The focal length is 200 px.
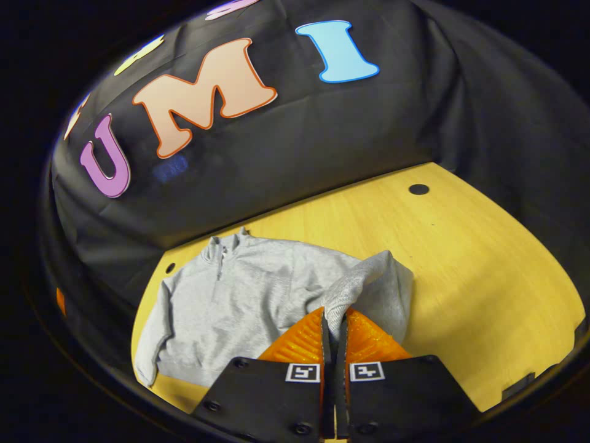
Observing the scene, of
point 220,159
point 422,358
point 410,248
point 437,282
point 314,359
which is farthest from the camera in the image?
point 220,159

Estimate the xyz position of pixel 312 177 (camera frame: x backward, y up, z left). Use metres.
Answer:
(-0.588, 0.153, -0.050)

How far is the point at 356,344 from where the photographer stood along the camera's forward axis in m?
0.083

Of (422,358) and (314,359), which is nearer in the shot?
(422,358)

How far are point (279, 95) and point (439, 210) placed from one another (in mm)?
540

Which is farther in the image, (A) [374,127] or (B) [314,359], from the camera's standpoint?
(A) [374,127]

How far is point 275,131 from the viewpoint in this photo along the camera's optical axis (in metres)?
0.500

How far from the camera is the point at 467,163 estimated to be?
495 millimetres

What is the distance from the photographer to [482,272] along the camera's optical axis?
20.8 cm

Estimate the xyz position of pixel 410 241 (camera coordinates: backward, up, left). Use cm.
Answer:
(-35.0, -4.6, -23.5)

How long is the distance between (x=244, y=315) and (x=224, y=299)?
8.1 centimetres

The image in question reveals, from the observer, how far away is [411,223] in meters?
0.386

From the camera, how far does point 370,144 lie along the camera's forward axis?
516mm

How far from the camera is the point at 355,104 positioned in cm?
44.4

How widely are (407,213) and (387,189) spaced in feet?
0.476

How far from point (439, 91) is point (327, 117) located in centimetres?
39.6

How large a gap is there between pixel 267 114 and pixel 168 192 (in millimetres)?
420

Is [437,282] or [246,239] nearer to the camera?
[437,282]

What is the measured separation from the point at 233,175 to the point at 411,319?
1.963 ft

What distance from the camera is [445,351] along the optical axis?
0.153 meters

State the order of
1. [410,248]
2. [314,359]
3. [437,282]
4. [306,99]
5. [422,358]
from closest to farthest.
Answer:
[422,358] < [314,359] < [437,282] < [410,248] < [306,99]

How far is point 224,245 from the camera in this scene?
590 mm

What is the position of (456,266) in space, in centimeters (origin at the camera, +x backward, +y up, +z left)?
(-25.1, -9.1, -27.8)
